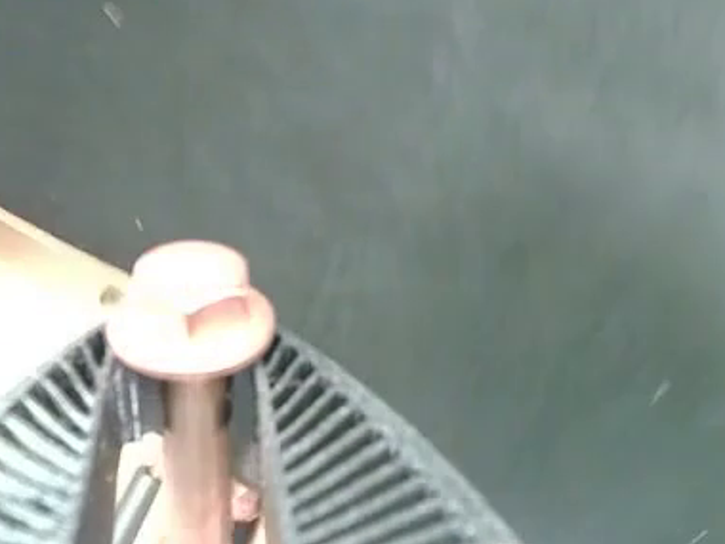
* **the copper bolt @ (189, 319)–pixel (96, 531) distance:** 1.1 inches
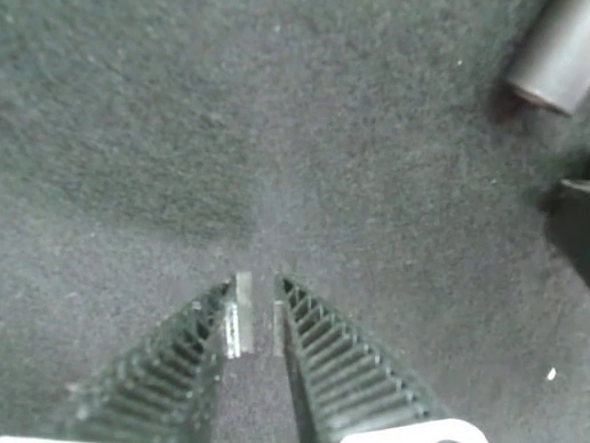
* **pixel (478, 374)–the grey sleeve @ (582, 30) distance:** 3.8 inches
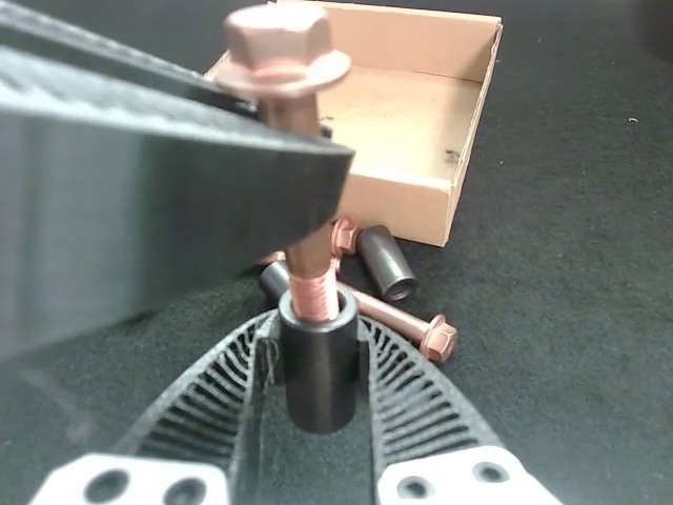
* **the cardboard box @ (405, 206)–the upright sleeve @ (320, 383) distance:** 5.0 inches
